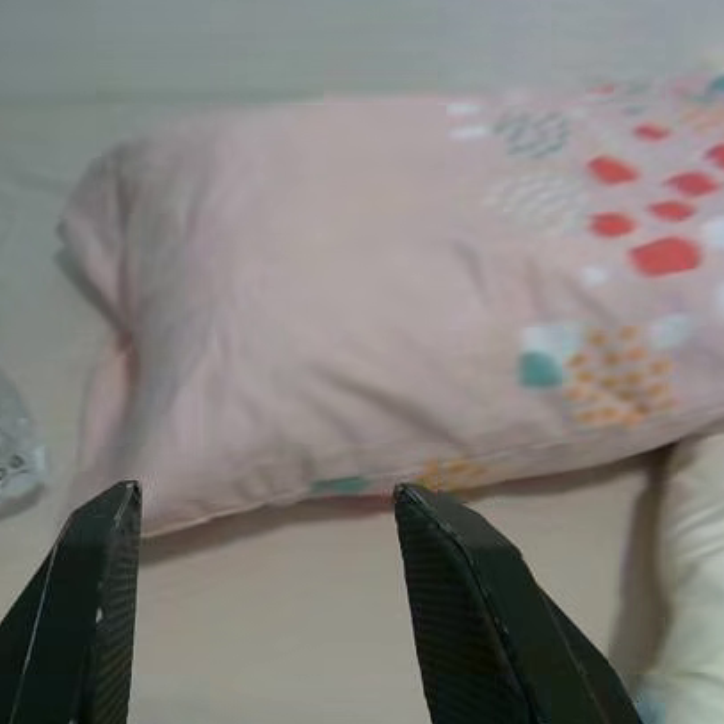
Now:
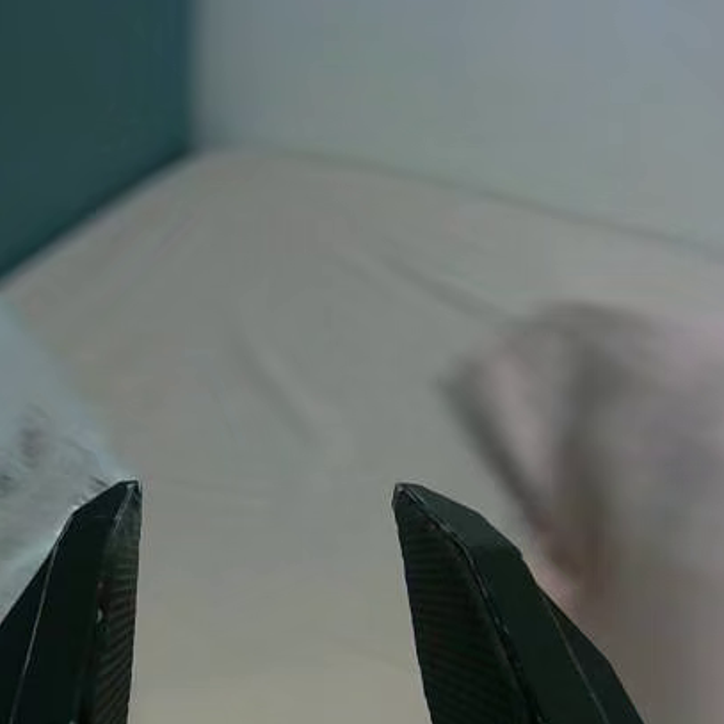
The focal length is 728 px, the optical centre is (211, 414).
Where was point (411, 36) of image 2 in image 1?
out of view
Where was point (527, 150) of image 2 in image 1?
[117, 48]
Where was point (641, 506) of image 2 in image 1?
[139, 269]
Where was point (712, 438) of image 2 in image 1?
[165, 203]
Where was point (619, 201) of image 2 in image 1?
[205, 74]
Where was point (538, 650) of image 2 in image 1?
on the gripper
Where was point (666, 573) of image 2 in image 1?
[143, 303]
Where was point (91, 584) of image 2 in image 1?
on the gripper
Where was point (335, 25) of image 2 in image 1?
out of view
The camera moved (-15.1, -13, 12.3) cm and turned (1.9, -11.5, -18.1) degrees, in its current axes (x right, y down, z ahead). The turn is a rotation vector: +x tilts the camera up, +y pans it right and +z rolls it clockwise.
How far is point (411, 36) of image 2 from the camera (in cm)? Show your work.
In image 1: out of view, so can't triangulate
Depth by eye ≈ 82.9 cm
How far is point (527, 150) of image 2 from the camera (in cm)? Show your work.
In image 1: (117, 48)
Lens distortion: small
With the camera's turn undone = (117, 48) rotated by (-1.9, 11.5, 18.1) degrees = (376, 86)
Parallax in x = 376 - 527 = -151 px
Pixels from centre = 376 - 211 = 165 px
Depth = (focal length * move right - pixels from centre * move ahead) / parallax = (728 * (-15.1) - 165 * 12.3) / (-151) = (-10992.8 - 2029.5) / (-151) = -13022.3 / (-151) = 86.2 cm
